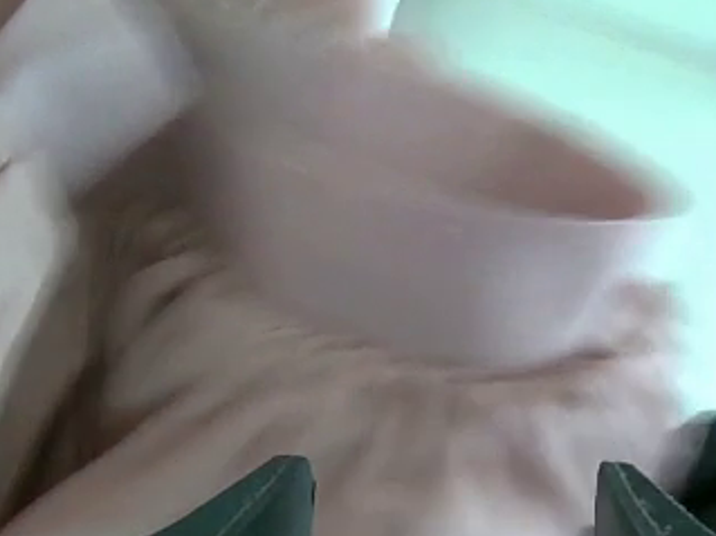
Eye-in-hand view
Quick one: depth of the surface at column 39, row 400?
Somewhere near 21.8 cm.
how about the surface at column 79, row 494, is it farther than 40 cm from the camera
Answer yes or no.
No
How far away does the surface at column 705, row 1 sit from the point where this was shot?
Roughly 77.5 cm from the viewpoint.
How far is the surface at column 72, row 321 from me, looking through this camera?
22.6 cm.
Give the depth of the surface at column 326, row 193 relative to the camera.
I'd say 21.9 cm.
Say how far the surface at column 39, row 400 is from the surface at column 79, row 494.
Somewhere around 2.6 cm.
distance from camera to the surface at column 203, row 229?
Looks like 24.0 cm.
